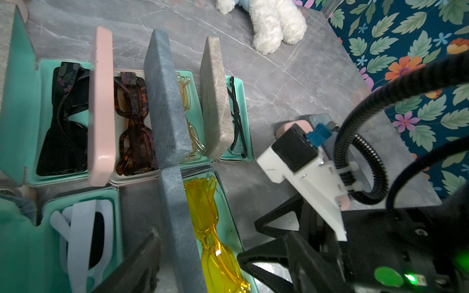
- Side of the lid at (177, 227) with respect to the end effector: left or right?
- left
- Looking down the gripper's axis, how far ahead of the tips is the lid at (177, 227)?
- 1.2 in
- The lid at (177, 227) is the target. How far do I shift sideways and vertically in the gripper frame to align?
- 1.6 in to the left, 1.1 in down
